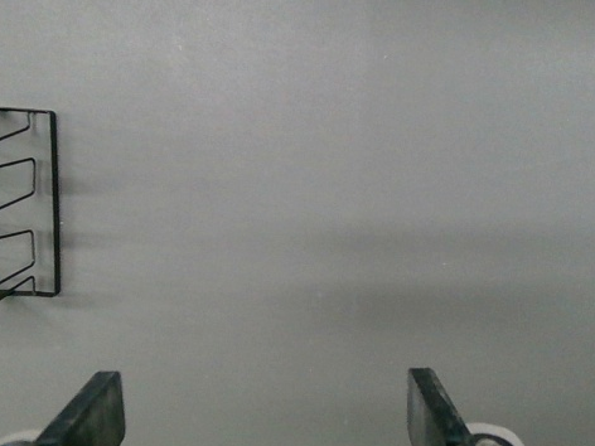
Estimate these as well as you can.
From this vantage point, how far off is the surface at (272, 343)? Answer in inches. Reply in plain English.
The depth is 24.3 inches.
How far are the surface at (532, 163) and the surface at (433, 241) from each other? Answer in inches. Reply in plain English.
My estimate is 5.8 inches.
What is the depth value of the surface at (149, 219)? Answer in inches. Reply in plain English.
22.9 inches, roughly.
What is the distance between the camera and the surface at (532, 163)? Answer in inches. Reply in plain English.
22.5 inches, roughly.
